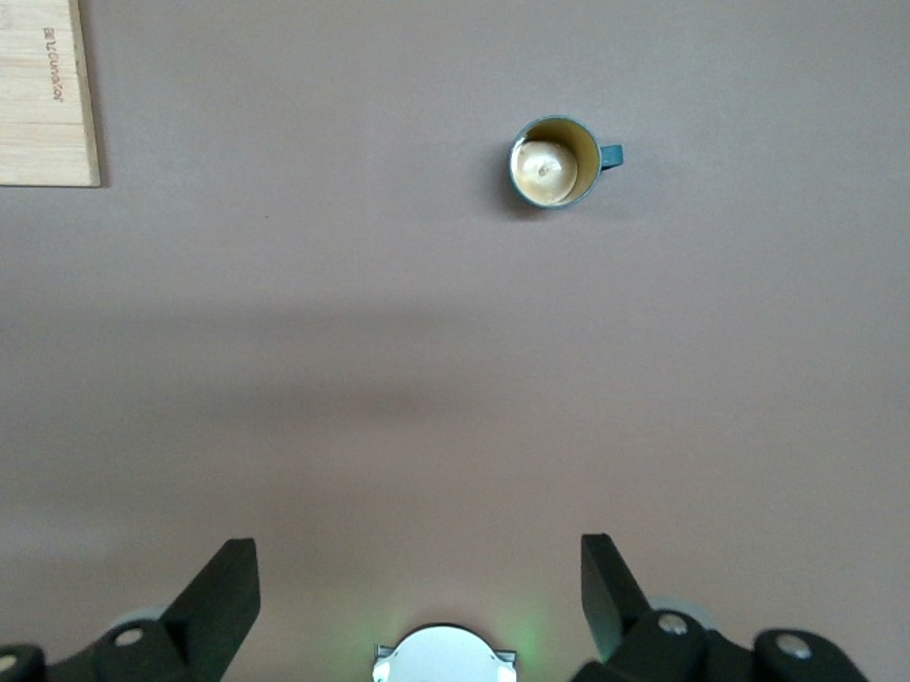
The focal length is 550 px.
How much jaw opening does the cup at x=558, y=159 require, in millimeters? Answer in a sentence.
From the image, the width of the cup at x=558, y=159 is estimated at 95 mm.
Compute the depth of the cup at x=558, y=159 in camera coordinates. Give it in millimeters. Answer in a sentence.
From the viewpoint of this photo, the cup at x=558, y=159 is 579 mm away.
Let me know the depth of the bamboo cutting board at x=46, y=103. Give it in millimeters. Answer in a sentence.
From the viewpoint of this photo, the bamboo cutting board at x=46, y=103 is 574 mm away.
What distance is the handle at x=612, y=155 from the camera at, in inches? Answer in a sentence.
From where the picture was taken, the handle at x=612, y=155 is about 20.9 in away.
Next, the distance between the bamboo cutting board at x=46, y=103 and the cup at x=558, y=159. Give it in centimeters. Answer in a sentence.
Going straight from the bamboo cutting board at x=46, y=103 to the cup at x=558, y=159 covers 54.2 cm.
